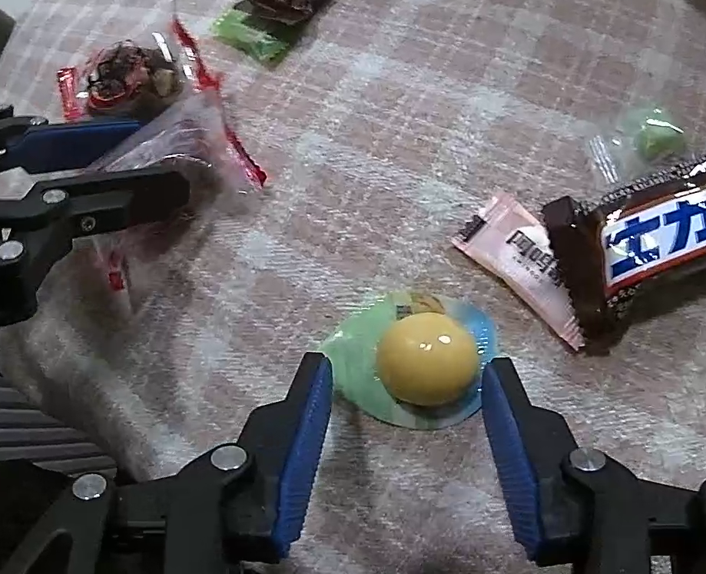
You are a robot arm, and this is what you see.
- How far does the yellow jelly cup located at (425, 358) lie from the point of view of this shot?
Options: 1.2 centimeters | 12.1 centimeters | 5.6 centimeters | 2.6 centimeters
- 12.1 centimeters
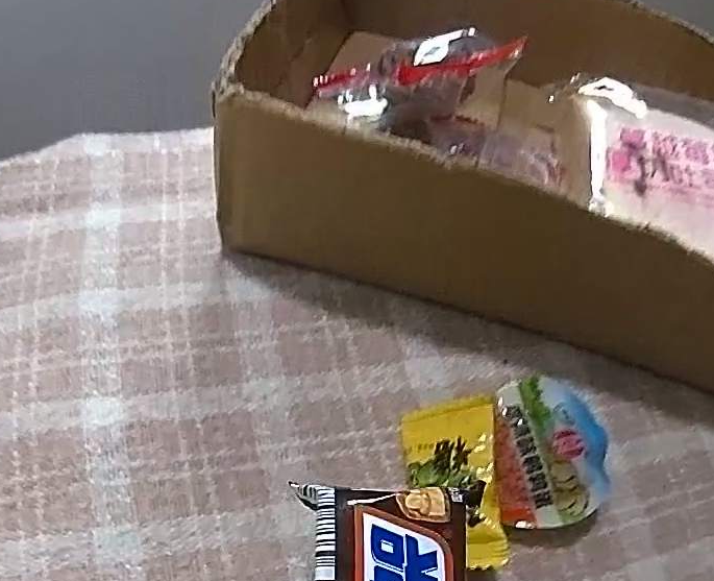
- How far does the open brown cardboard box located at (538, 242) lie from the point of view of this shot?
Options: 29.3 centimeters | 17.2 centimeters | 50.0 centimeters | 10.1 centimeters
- 17.2 centimeters
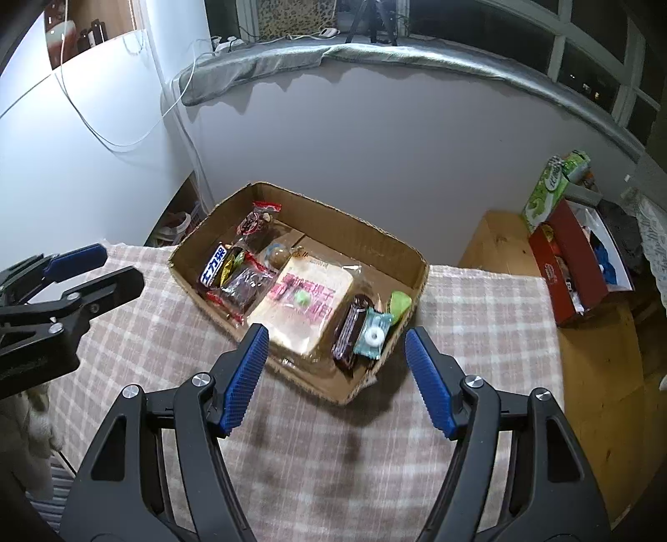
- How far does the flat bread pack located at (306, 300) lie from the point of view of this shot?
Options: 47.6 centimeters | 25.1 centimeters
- 25.1 centimeters
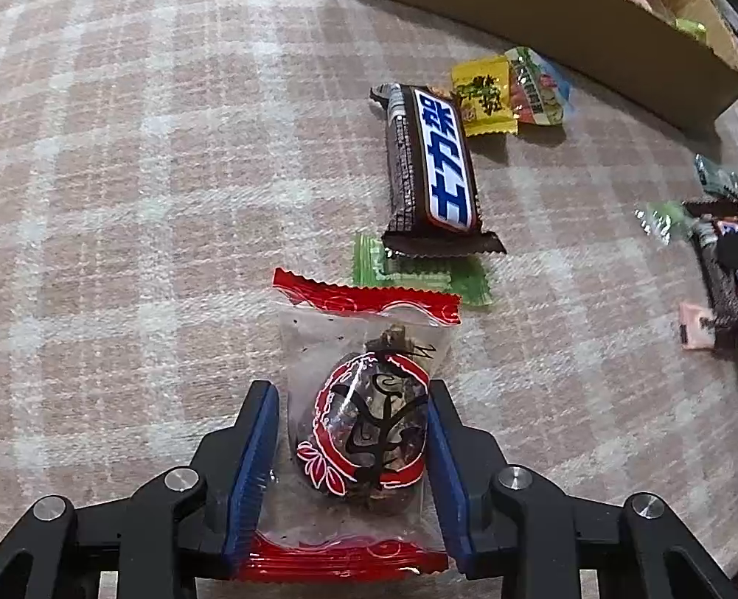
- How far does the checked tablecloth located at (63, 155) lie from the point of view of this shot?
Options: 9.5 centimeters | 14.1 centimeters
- 14.1 centimeters
